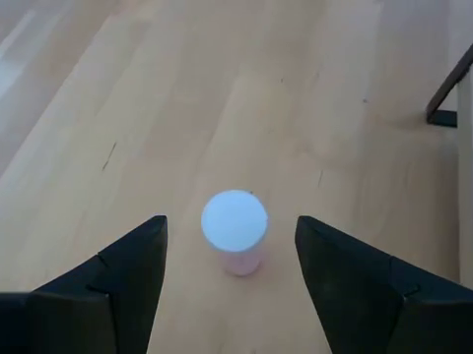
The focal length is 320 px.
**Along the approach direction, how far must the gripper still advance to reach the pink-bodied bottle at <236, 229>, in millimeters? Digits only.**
16

